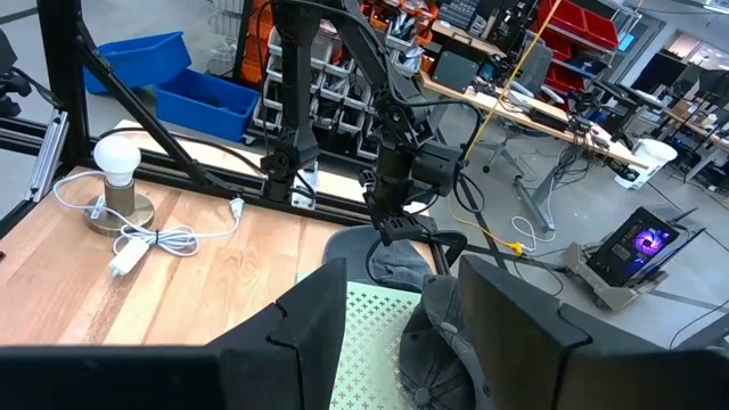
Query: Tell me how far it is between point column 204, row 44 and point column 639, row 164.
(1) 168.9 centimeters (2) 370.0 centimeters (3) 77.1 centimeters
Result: 2
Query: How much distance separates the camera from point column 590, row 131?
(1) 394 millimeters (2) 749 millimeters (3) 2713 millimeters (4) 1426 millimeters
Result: 3
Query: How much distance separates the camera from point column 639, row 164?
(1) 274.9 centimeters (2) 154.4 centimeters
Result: 1
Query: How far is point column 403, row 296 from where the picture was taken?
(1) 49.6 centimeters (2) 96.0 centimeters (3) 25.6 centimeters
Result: 1
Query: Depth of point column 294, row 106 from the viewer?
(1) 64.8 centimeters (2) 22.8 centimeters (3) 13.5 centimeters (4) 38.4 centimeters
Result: 1
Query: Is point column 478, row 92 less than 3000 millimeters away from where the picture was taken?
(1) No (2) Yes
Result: 2
